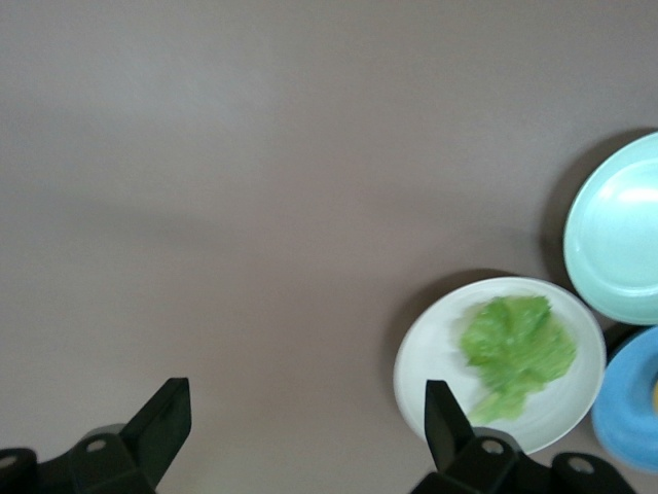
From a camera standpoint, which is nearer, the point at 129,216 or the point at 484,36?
the point at 484,36

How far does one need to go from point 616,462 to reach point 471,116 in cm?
46.6

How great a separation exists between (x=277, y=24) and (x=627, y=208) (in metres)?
0.396

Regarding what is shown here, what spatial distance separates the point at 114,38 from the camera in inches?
15.07

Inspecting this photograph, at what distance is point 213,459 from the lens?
509mm

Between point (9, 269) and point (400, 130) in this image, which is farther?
point (9, 269)

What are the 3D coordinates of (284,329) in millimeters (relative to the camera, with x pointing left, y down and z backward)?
(55, 90, -459)

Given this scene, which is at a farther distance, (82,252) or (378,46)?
(82,252)

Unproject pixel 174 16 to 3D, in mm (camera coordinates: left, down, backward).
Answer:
(151, -223, -377)

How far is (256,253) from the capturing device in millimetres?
435

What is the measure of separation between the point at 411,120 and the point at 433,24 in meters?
0.089

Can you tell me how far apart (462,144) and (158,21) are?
31.8 centimetres

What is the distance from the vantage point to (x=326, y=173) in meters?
0.411

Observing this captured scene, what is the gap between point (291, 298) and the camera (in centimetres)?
44.8

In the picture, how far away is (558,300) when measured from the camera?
0.419 metres

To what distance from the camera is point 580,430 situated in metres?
0.484

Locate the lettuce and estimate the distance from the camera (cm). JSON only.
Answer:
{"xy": [518, 347], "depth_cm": 43.5}

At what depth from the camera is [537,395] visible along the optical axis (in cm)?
46.0
